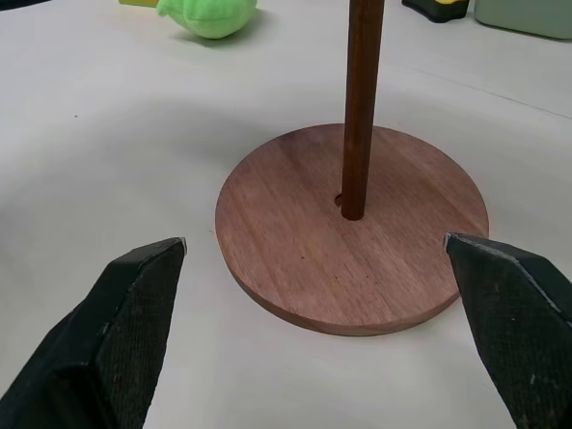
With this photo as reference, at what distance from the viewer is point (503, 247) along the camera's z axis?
8.5 centimetres

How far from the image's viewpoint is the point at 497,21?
1.173 ft

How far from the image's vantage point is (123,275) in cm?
7.1

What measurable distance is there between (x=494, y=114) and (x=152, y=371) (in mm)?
283

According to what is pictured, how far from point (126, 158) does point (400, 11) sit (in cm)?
32.8

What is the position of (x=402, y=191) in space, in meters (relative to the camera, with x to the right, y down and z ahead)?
(0.063, -0.012, 0.206)

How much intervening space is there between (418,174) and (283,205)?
7.8 cm

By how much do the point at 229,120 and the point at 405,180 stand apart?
0.459 ft

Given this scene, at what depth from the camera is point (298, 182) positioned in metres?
0.214

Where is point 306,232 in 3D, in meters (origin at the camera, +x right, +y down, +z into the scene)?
(0.010, 0.009, 0.190)

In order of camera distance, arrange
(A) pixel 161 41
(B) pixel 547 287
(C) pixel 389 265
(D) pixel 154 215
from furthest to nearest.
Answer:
(A) pixel 161 41 → (D) pixel 154 215 → (C) pixel 389 265 → (B) pixel 547 287

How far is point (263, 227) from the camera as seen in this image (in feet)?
0.638

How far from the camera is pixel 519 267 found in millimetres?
74

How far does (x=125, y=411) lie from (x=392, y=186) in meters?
0.175

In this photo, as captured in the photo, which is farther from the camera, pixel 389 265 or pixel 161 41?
pixel 161 41

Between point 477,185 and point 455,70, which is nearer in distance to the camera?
point 477,185

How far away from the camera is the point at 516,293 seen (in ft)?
0.242

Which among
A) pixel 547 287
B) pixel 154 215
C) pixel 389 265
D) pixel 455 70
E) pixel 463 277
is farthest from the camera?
pixel 455 70

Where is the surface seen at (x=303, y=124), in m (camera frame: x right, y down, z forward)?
(0.012, -0.065, 0.274)

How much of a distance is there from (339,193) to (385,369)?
9.2cm

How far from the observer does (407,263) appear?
0.175 metres

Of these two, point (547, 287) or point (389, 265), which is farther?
point (389, 265)

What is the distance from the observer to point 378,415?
0.459 ft
